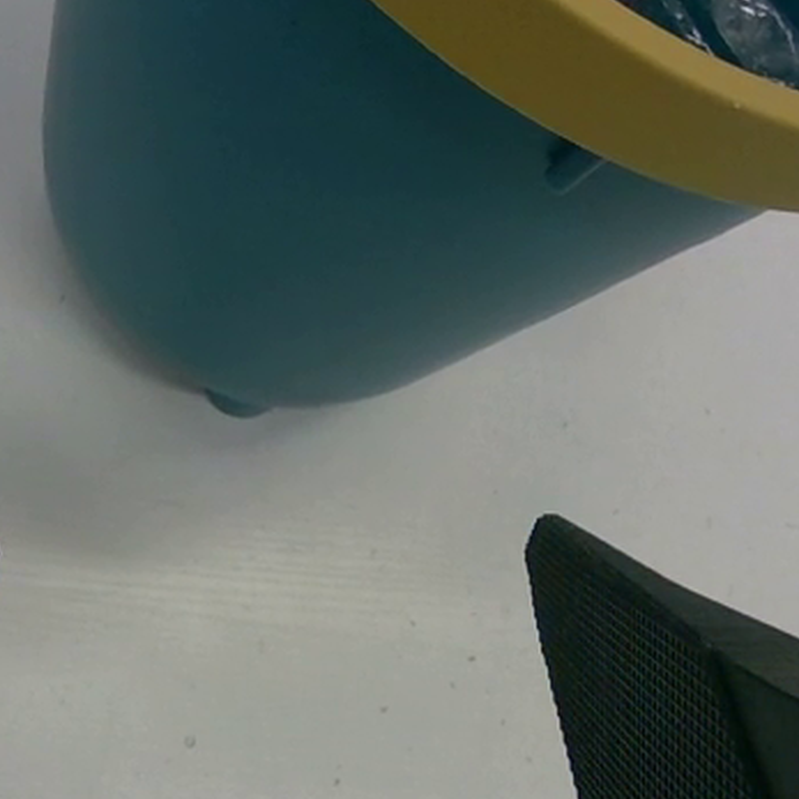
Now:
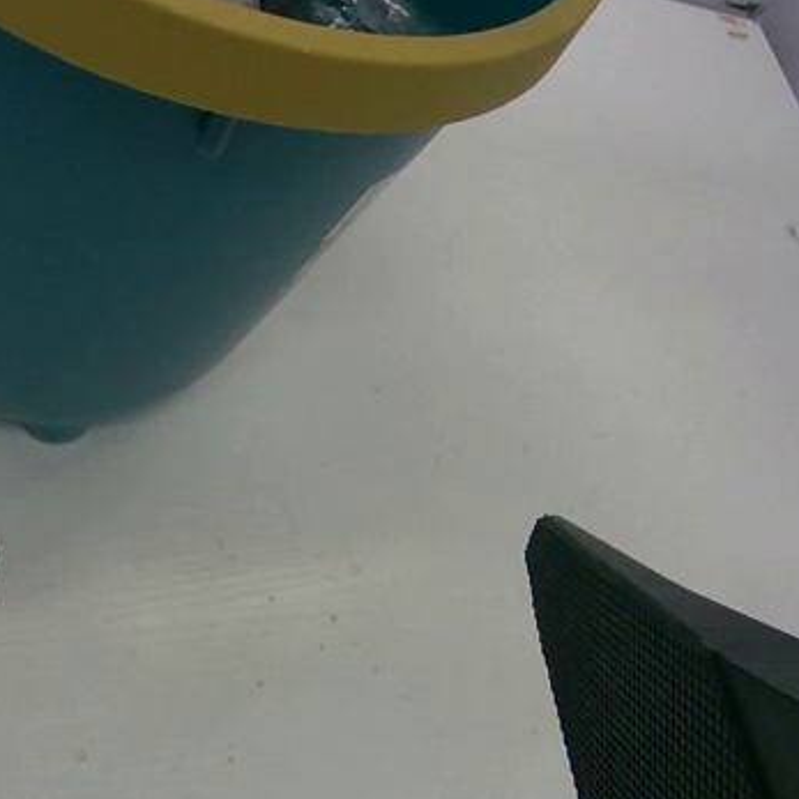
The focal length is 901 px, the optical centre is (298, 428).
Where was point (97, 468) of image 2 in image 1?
[265, 447]
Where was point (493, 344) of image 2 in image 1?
[696, 400]
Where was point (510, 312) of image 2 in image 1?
[721, 368]
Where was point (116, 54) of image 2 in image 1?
[503, 63]
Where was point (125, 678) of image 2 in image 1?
[250, 672]
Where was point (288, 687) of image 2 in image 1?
[410, 720]
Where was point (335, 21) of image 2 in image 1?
[687, 42]
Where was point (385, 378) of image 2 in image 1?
[576, 414]
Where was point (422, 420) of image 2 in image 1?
[605, 467]
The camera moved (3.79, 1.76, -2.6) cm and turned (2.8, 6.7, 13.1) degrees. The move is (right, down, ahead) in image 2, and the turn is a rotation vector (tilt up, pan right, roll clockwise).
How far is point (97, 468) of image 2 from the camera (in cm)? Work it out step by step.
Same point in image 1: (265, 447)
Lens distortion: small
With the camera's turn undone = (265, 447) rotated by (-2.8, -6.7, -13.1) degrees = (170, 510)
Disparity in x = 170 − 97 = 73 px
Pixels from centre = 170 − 298 = -128 px
Depth = (focal length × move right − pixels from centre × move ahead) / disparity = (901 × 3.79 − (-128) × (-2.6)) / 73 = (3414.79 − 332.8) / 73 = 3081.99 / 73 = 42.2 cm
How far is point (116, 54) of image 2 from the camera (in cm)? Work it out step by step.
Same point in image 1: (503, 63)
Lens distortion: small
With the camera's turn undone = (503, 63) rotated by (-2.8, -6.7, -13.1) degrees = (313, 94)
Disparity in x = 313 − 116 = 197 px
Pixels from centre = 313 − 298 = 15 px
Depth = (focal length × move right − pixels from centre × move ahead) / disparity = (901 × 3.79 − 15 × (-2.6)) / 197 = (3414.79 − (-39)) / 197 = 3453.79 / 197 = 17.5 cm
